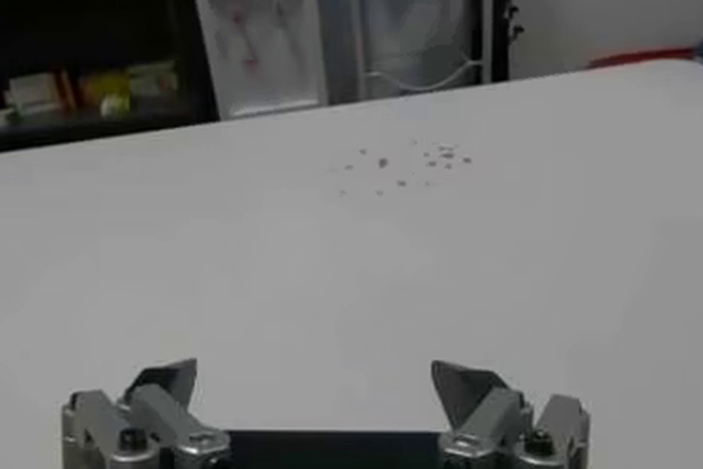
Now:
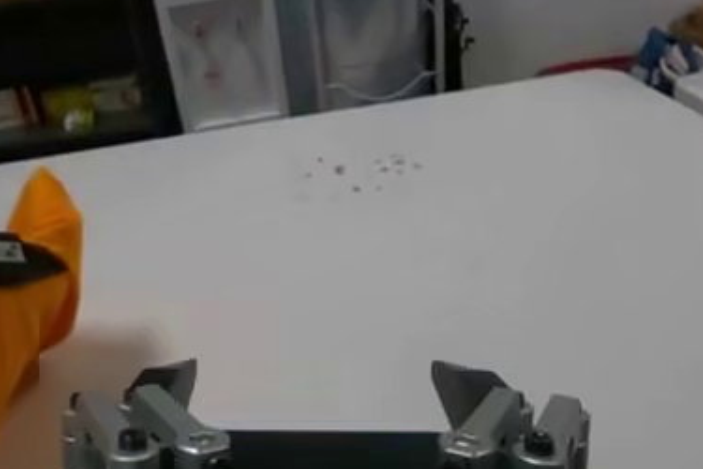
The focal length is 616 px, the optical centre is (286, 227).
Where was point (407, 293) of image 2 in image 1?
[456, 302]
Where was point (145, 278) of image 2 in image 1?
[170, 274]
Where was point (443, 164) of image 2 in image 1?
[496, 159]
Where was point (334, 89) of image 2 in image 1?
[375, 77]
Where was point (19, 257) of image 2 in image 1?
moved
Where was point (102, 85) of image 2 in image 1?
[139, 70]
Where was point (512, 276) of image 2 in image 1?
[576, 288]
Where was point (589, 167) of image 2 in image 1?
[662, 167]
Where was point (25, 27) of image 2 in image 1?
[64, 10]
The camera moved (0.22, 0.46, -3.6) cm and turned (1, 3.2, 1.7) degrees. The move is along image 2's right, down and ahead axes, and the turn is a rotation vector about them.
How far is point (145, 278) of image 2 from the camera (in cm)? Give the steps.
Match in image 1: (170, 274)
Lens distortion: small
With the camera's turn undone = (170, 274) rotated by (-1, -3.2, -1.7) degrees = (135, 289)
Parallax in y = 289 - 278 = 11 px
Pixels from centre = 289 - 227 = 62 px
Depth = (focal length * move down - pixels from centre * move ahead) / parallax = (616 * 0.46 - 62 * (-3.6)) / 11 = (283.36 - (-223.2)) / 11 = 506.56 / 11 = 46.1 cm
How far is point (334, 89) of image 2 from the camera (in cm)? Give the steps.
Match in image 1: (375, 77)
Lens distortion: small
With the camera's turn undone = (375, 77) rotated by (-1, -3.2, -1.7) degrees = (336, 87)
Parallax in x = 336 - 334 = 2 px, too small to triangulate
Depth ~ 194.1 cm
